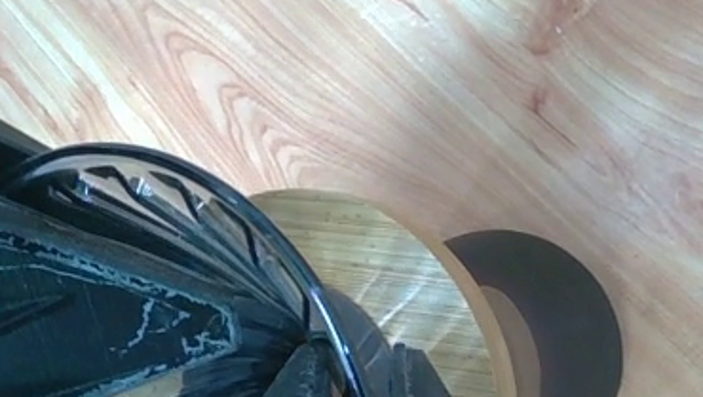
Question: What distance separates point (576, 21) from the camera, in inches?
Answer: 11.8 in.

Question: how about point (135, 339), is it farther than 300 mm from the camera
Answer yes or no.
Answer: No.

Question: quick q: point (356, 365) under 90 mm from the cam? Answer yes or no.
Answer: No.

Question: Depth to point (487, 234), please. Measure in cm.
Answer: 30.8 cm.

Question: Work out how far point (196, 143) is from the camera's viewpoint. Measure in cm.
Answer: 38.2 cm.

